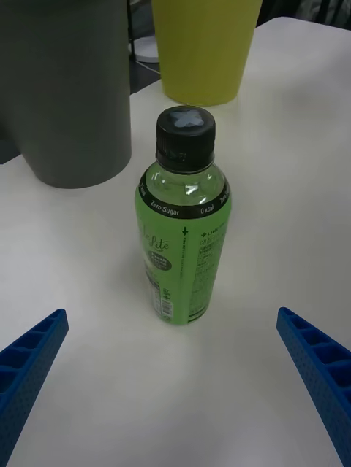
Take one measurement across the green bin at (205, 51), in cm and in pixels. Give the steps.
Real span ≈ 16.0 cm
Edges: (158, 53), (248, 53)
Span in pixels = 248 - 158 = 90 px
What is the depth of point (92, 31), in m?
0.272
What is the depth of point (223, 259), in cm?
33.8
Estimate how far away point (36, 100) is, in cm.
30.1
